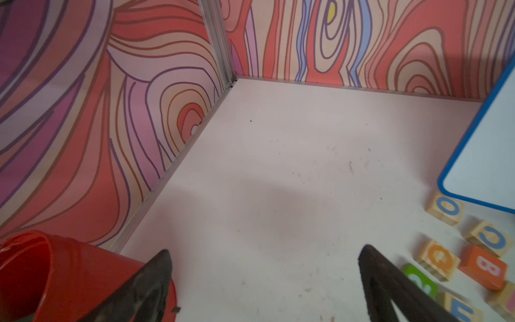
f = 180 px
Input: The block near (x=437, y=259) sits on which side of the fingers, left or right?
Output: Right.
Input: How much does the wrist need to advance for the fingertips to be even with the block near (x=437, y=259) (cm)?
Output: 7.3 cm.
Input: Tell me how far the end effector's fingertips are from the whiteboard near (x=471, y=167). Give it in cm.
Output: 29.2 cm.
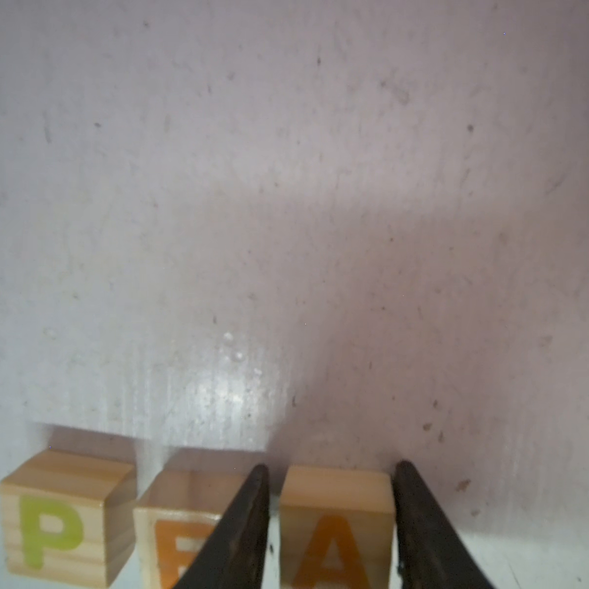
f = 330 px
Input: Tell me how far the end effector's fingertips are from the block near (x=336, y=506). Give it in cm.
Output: 1.3 cm.
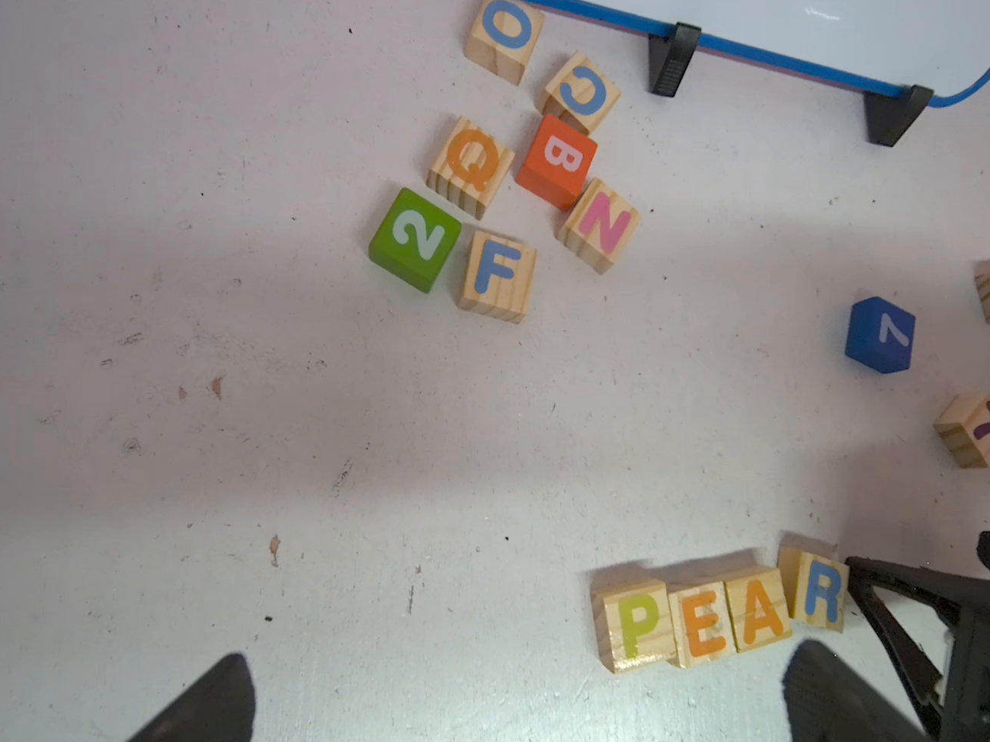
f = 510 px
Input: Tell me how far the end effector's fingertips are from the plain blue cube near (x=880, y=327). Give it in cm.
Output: 28.6 cm.
